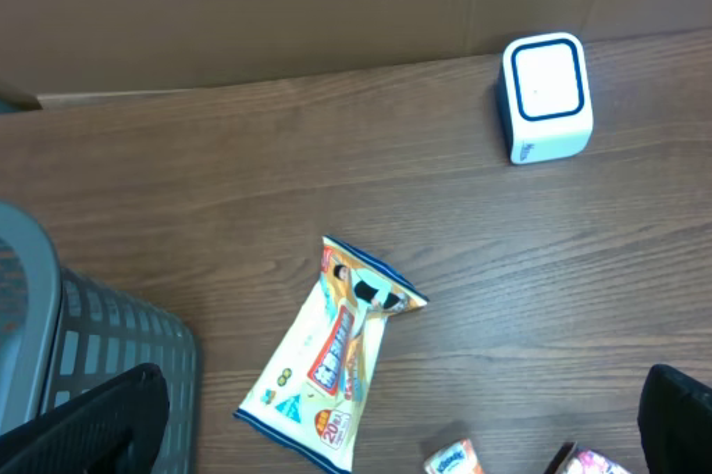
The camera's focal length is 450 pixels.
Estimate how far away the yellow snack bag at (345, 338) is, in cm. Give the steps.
Physical span ≈ 20.9 cm
Edges: (290, 446), (384, 264)
Span in the image = √((384 - 290)² + (446 - 264)²) = 205 px
Distance = focal length · physical span / span in the image = 450 · 20.9 / 205 = 45.9 cm
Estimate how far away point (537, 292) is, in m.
0.51
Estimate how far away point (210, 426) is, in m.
0.49
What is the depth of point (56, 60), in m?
0.61
